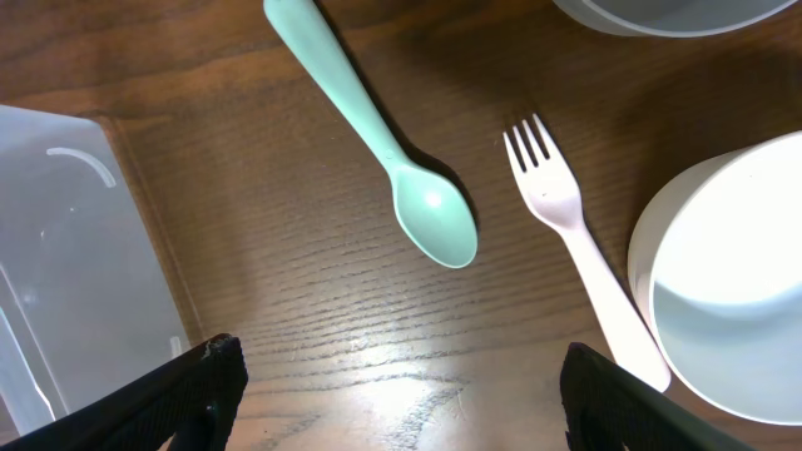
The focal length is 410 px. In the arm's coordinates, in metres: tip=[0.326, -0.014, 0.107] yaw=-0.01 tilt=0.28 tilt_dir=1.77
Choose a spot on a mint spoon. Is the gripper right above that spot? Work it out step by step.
Mint spoon: pixel (432, 212)
Spot straight below the gripper: (411, 255)
Offset right in the image ≈ 0.011 m
Offset up in the image ≈ 0.024 m
Image right, in the arm's axes = (cos(yaw), sin(yaw)) = (cos(-0.01), sin(-0.01)) = (1.000, -0.010)
Image up, in the arm's axes = (-sin(yaw), cos(yaw)) = (0.010, 1.000)
Move = offset right × image right + offset up × image up = 0.011 × (1.000, -0.010) + 0.024 × (0.010, 1.000) = (0.011, 0.024) m
New position = tip + move = (0.326, -0.014) + (0.011, 0.024) = (0.337, 0.010) m
Distance to move = √(0.011² + 0.024²) = 0.026 m
Lined up (within 0.02 m)? 0.026 ≥ 0.02, so no
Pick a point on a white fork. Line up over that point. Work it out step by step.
White fork: pixel (546, 182)
Spot straight below the gripper: (411, 255)
Offset right in the image ≈ 0.066 m
Offset up in the image ≈ 0.039 m
Image right, in the arm's axes = (cos(yaw), sin(yaw)) = (cos(-0.01), sin(-0.01)) = (1.000, -0.010)
Image up, in the arm's axes = (-sin(yaw), cos(yaw)) = (0.010, 1.000)
Move = offset right × image right + offset up × image up = 0.066 × (1.000, -0.010) + 0.039 × (0.010, 1.000) = (0.066, 0.038) m
New position = tip + move = (0.326, -0.014) + (0.066, 0.038) = (0.392, 0.024) m
Distance to move = √(0.066² + 0.038²) = 0.076 m
Lined up before the move (within 0.02 m)? 0.076 ≥ 0.02, so no
